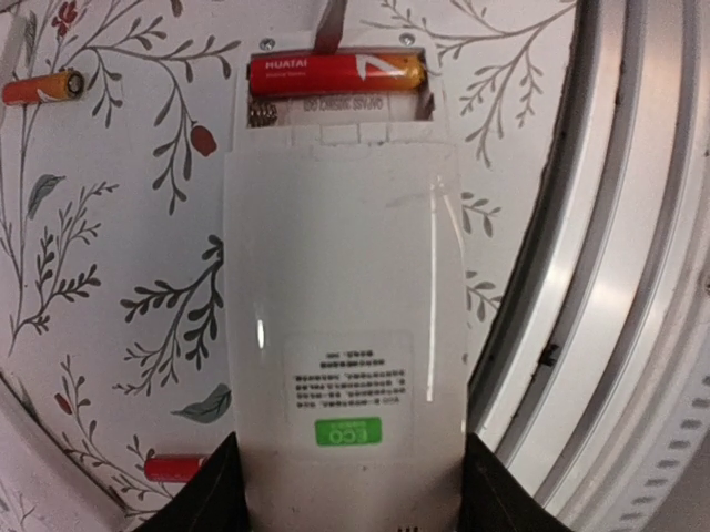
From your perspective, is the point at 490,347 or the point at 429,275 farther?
the point at 490,347

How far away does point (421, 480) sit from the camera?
0.253 ft

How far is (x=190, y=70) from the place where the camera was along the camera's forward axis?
101 millimetres

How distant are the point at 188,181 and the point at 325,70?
0.054 m

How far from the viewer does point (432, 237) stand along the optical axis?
0.262 ft

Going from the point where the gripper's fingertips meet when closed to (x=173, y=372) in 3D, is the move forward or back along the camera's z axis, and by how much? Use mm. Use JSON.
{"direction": "forward", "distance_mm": 26}

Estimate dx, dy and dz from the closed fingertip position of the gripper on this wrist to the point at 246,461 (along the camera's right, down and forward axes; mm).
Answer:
(-25, -5, -16)

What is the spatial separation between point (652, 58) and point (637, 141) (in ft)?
0.112

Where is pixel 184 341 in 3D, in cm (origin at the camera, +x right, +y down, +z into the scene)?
(-5.6, 2.7, 11.7)

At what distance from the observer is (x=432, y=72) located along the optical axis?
0.285 feet

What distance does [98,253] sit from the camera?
113 millimetres

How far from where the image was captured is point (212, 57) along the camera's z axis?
10.0cm

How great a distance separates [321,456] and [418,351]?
3.2 centimetres

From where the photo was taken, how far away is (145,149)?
0.349ft

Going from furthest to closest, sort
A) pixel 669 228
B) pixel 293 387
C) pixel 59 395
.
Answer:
pixel 59 395 → pixel 669 228 → pixel 293 387

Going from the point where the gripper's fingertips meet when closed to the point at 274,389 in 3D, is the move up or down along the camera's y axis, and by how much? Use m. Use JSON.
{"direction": "up", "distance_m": 0.024}

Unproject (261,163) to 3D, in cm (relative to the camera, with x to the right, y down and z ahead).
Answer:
(-2.0, -2.2, 8.1)

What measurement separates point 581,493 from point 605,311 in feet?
0.271

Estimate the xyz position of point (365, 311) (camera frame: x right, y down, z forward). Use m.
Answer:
(0.003, 0.011, 0.079)

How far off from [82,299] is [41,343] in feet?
0.127

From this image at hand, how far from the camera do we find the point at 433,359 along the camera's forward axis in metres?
0.079

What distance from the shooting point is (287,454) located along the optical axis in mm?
77

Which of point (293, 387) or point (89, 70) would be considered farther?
point (89, 70)

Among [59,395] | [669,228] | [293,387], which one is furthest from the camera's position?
[59,395]

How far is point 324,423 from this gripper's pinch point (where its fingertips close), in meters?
0.024

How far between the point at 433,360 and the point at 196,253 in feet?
0.253
